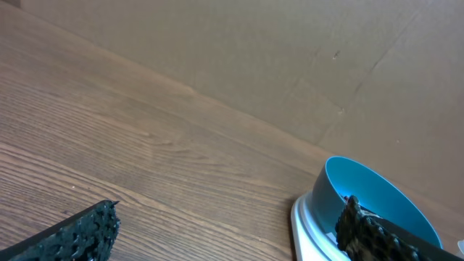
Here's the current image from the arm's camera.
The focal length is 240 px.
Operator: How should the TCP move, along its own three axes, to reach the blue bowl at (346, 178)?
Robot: 19.6 centimetres to the right / 17.8 centimetres down / 25.5 centimetres forward
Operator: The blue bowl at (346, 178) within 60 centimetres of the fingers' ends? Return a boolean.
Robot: true
